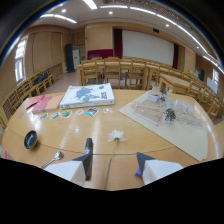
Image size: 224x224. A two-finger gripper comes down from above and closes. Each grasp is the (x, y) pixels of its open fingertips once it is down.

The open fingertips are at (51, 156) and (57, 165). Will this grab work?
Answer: No

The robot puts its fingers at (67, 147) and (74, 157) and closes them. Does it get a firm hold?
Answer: No

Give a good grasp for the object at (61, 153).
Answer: [[57, 150], [62, 162]]

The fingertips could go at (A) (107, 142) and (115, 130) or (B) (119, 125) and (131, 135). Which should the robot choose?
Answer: A

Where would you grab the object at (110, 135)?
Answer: [[106, 136], [126, 137]]

